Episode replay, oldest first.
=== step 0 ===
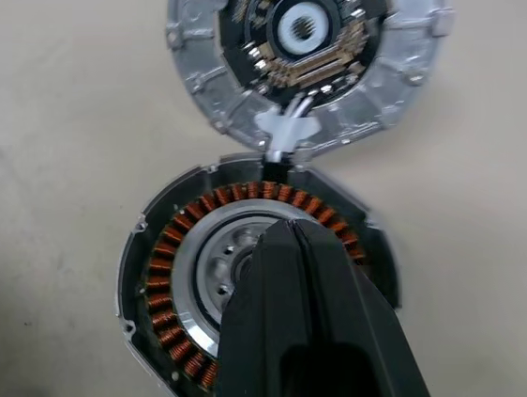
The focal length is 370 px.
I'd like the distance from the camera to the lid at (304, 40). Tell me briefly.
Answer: Maybe 131 mm.
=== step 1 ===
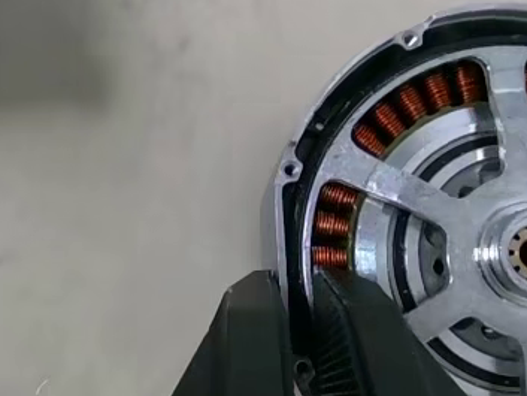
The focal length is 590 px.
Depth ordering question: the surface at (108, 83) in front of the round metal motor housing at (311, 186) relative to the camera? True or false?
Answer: False.
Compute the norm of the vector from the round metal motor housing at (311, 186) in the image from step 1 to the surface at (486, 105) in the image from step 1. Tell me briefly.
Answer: The distance is about 34 mm.
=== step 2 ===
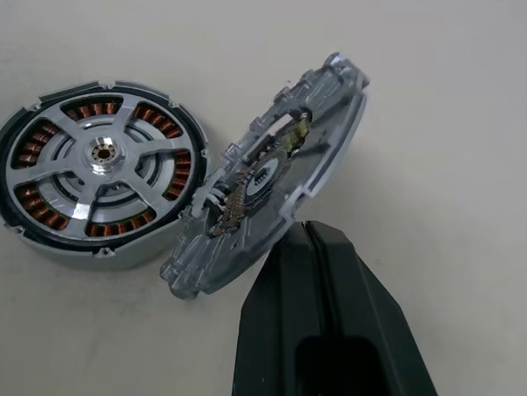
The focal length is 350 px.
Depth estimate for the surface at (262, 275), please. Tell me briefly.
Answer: Maybe 76 mm.
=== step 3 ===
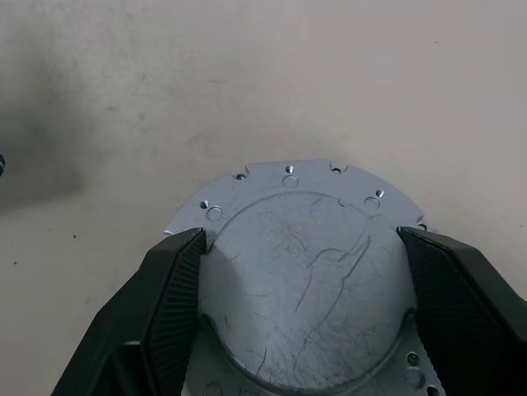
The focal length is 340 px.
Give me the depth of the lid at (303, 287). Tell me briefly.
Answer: Somewhere near 86 mm.
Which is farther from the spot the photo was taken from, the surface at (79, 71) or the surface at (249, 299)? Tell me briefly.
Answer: It's the surface at (79, 71).
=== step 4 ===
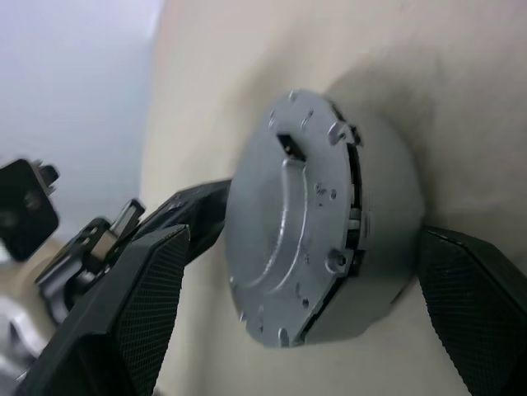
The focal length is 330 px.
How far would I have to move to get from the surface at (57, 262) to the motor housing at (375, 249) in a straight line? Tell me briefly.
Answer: The distance is about 133 mm.
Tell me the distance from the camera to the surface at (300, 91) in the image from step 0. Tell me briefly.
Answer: 137 mm or so.
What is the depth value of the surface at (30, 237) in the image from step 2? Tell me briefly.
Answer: It's roughly 140 mm from the lens.
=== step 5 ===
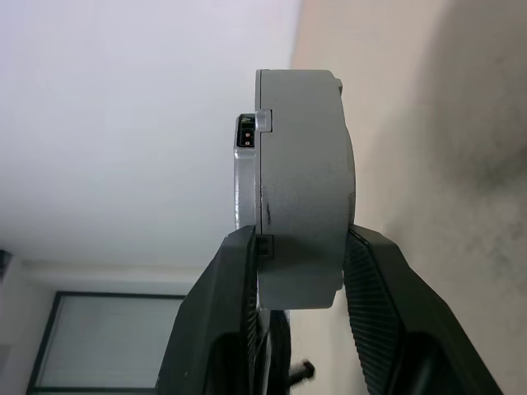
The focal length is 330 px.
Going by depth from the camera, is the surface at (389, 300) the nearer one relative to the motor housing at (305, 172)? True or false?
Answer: True.
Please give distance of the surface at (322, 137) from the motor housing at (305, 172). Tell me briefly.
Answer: About 13 mm, straight-line.
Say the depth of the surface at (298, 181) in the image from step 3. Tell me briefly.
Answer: 105 mm, roughly.
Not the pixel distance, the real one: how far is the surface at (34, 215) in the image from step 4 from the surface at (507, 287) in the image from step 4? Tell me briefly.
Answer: I'd say 174 mm.
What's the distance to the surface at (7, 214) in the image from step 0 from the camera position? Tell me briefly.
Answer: I'd estimate 157 mm.
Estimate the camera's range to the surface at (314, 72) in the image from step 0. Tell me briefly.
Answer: About 135 mm from the camera.
